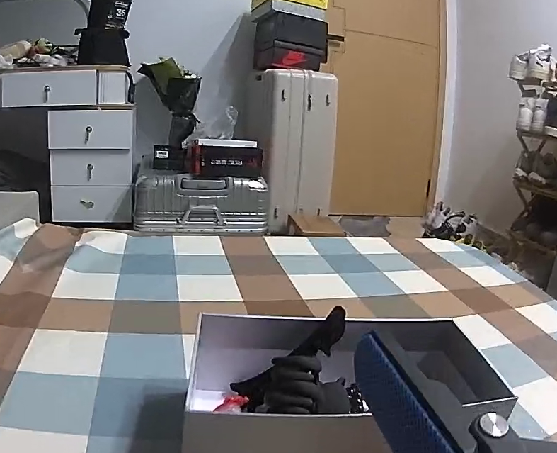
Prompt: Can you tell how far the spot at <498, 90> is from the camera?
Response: 204.8 cm.

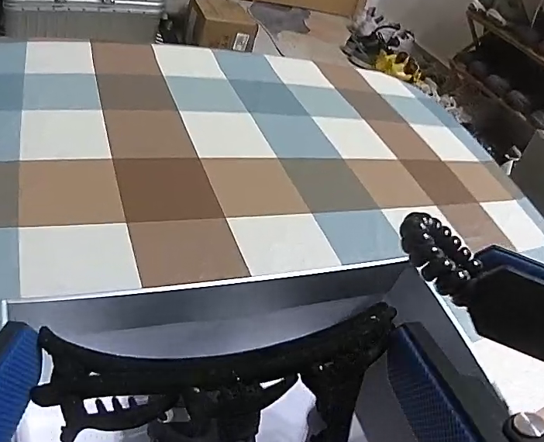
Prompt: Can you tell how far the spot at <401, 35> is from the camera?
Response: 194.5 cm.

